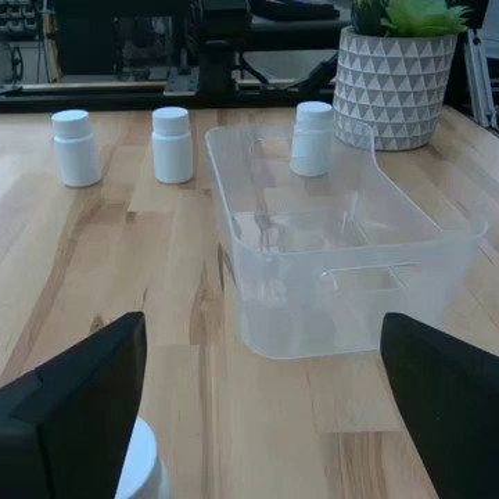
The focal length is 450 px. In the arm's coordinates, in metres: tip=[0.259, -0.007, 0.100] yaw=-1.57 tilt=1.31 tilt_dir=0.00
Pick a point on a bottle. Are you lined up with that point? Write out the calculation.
Bottle: at (143, 466)
Spot straight below the gripper: below the picture
Offset right in the picture ≈ -0.034 m
Offset up in the picture ≈ -0.007 m, ignoring height (the point only appears above the landing spot because of the viewpoint)
Picture right, in the arm's axes = (cos(yaw), sin(yaw)) = (cos(-1.57), sin(-1.57)) = (0.001, -1.000)
Picture up, in the arm's axes = (-sin(yaw), cos(yaw)) = (1.000, 0.001)
Move = offset right · picture right + offset up · picture up = -0.034 · (0.001, -1.000) + (-0.007) · (1.000, 0.001) = (-0.007, 0.034) m
Goal = tip + move = (0.259, -0.007) + (-0.007, 0.034) = (0.252, 0.027) m
Length of the move = √((-0.007)² + 0.034²) = 0.035 m
Lined up (within 0.02 m)? 0.035 ≥ 0.02, so no
